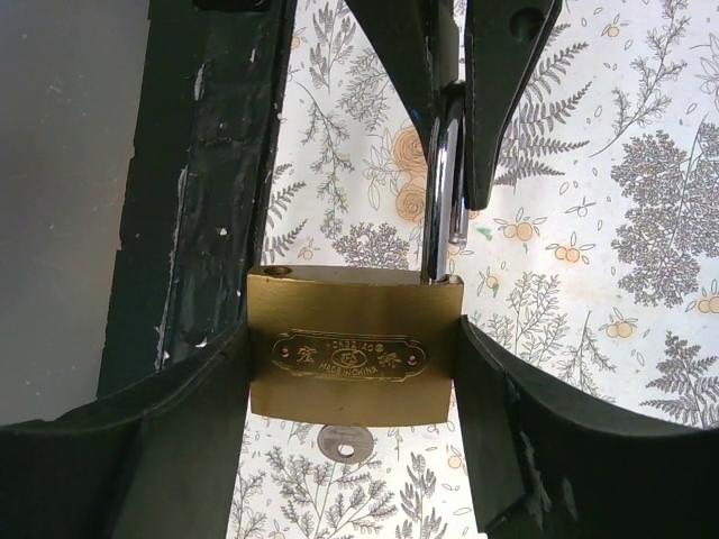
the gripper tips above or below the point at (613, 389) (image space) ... Above
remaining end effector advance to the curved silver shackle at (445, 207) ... 22 mm
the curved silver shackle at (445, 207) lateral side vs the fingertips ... Right
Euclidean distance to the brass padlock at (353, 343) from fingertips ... 13 mm
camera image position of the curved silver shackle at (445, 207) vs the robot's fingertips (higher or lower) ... Higher
